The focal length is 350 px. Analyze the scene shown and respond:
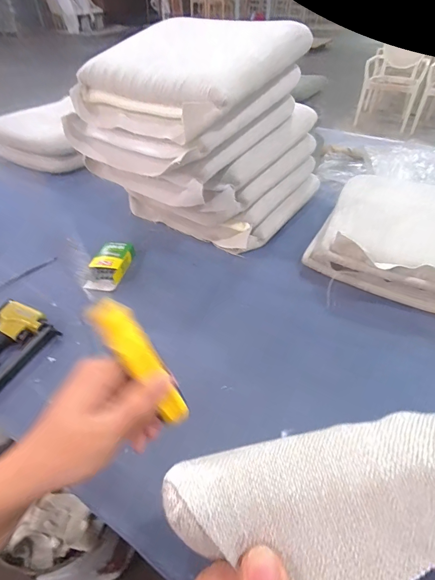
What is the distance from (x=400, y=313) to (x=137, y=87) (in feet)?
2.517

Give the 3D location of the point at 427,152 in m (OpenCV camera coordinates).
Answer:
(0.923, -0.604, 1.545)

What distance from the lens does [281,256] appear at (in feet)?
3.018

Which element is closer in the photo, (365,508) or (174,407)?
(365,508)

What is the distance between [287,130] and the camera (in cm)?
91.5

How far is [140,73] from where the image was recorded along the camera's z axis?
0.773m

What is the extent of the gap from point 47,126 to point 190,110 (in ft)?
3.633

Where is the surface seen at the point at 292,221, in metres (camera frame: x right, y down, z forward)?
(0.225, -0.207, 1.054)

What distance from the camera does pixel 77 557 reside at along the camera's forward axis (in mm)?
825

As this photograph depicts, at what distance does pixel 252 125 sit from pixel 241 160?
8.0cm

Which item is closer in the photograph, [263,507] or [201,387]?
[263,507]

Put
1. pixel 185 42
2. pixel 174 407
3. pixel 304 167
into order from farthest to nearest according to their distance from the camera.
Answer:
pixel 304 167, pixel 185 42, pixel 174 407

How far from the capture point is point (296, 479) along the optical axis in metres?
0.157

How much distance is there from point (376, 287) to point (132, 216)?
2.379 ft

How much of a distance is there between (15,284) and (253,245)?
2.011ft

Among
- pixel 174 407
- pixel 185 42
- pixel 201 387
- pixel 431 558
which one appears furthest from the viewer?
pixel 185 42

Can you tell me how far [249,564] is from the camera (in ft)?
0.495

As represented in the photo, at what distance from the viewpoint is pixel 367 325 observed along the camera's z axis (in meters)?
0.740

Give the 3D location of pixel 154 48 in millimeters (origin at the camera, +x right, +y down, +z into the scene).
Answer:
(-152, -580, 841)

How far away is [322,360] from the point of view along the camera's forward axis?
66.6 cm

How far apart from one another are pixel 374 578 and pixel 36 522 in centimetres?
97.8

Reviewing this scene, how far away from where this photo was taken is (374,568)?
149mm

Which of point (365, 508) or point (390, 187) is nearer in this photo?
point (365, 508)
